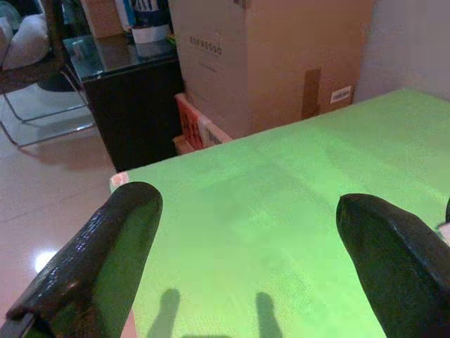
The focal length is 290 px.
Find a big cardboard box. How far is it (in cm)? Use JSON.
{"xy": [268, 63], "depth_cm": 50.5}
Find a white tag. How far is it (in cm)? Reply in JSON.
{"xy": [344, 93], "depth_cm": 65.5}
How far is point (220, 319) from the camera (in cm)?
23.0
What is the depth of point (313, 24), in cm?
51.2
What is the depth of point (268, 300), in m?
0.241
